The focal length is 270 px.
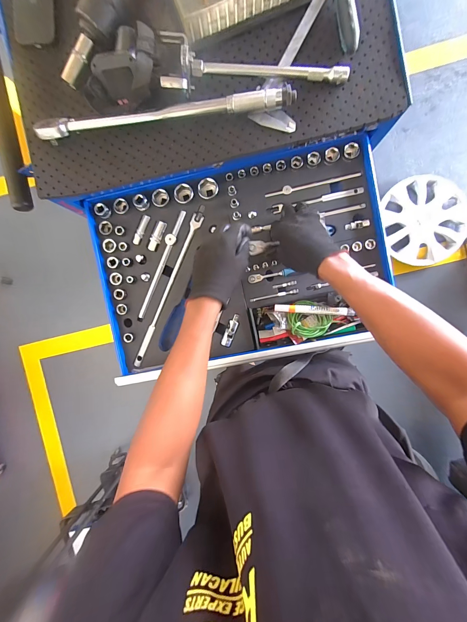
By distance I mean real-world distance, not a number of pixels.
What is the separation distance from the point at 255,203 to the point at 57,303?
1.927 metres

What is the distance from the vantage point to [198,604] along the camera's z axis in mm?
165

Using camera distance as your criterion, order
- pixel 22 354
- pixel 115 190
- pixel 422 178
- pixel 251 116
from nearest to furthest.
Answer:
pixel 251 116 < pixel 115 190 < pixel 422 178 < pixel 22 354

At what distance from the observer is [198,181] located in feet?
1.831

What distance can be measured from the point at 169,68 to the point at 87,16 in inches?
5.98

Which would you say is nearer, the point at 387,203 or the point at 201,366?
the point at 201,366

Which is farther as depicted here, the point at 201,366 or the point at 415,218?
the point at 415,218

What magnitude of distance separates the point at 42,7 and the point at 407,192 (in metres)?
1.467

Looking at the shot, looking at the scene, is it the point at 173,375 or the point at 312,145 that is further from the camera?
the point at 312,145

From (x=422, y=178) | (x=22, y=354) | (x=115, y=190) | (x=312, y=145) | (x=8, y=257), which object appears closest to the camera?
(x=312, y=145)

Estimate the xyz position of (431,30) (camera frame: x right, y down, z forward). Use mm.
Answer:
(956, -1357, 1294)

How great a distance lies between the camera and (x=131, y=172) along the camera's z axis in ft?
1.643

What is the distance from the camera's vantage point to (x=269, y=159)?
0.542 m

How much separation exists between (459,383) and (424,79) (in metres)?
1.692

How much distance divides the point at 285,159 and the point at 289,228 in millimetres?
172

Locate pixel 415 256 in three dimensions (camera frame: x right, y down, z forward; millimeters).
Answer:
(899, -268, 1325)

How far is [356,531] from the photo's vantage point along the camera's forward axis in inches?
4.98

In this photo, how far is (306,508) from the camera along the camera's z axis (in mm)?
149

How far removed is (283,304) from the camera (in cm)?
56.6

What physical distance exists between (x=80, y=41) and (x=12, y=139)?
25.1 centimetres

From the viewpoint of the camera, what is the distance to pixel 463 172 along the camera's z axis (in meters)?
1.350

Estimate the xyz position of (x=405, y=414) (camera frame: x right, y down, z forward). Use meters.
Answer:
(0.361, 0.218, 0.562)

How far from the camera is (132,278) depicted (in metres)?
0.580
